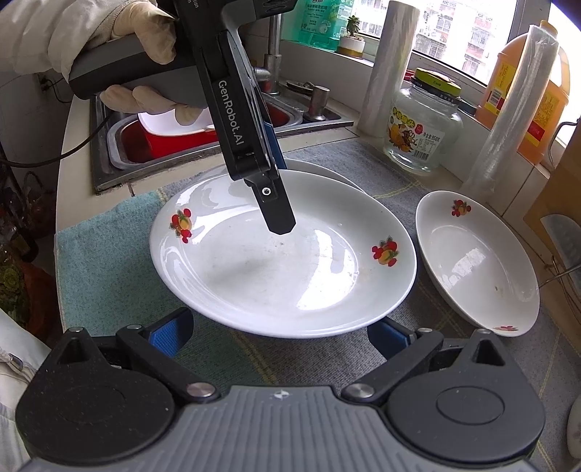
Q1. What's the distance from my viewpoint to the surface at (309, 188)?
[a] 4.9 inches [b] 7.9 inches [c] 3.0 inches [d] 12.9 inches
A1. b

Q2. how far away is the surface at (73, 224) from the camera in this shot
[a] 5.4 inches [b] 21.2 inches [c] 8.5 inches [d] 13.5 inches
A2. c

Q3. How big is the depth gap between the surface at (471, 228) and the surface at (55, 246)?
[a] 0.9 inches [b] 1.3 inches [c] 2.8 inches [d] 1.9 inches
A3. c

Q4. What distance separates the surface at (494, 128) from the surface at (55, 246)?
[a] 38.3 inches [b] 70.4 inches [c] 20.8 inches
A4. c

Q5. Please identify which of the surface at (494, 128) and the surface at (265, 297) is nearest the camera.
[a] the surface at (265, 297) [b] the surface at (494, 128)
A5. a

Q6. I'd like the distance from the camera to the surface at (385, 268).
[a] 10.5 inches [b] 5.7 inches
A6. b

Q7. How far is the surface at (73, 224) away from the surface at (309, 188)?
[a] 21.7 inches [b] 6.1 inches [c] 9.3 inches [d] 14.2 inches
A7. c

